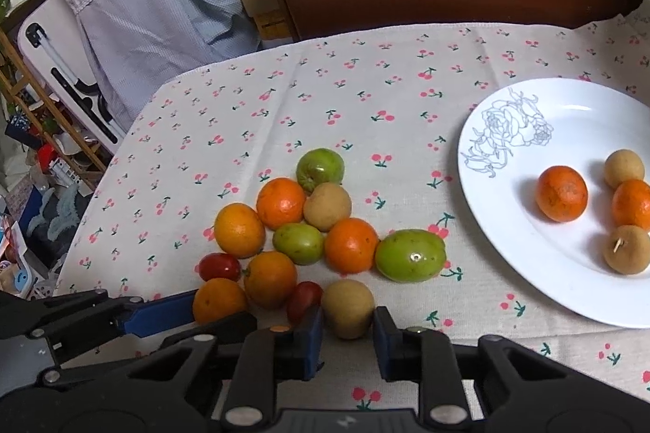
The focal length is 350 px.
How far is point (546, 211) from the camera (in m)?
0.17
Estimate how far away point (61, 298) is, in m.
0.15
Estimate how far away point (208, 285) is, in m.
0.18
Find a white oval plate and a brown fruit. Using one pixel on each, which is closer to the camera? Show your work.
White oval plate: at (514, 208), depth ≈ 18.2 cm
Brown fruit: at (348, 308), depth ≈ 14.8 cm
Compare the depths: 14.8 < 18.2
Closer to the camera: brown fruit
